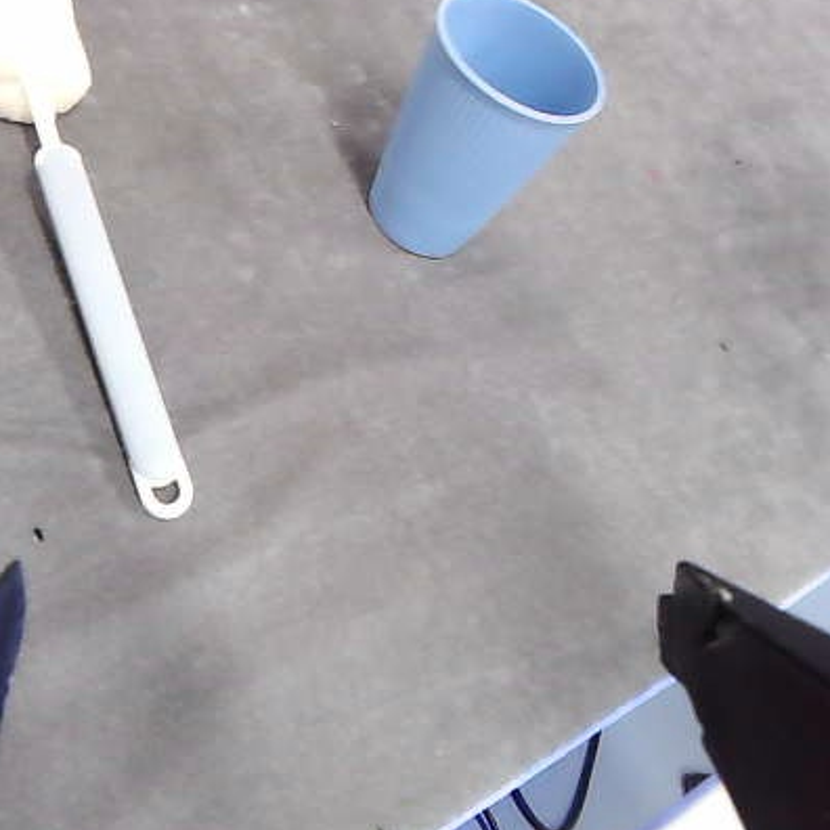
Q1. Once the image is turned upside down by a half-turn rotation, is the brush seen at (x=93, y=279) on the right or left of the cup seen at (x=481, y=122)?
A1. right

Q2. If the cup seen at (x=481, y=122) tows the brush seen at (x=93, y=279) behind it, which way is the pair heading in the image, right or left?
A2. right

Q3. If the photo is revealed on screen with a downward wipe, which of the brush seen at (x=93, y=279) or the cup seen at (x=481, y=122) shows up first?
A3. the cup

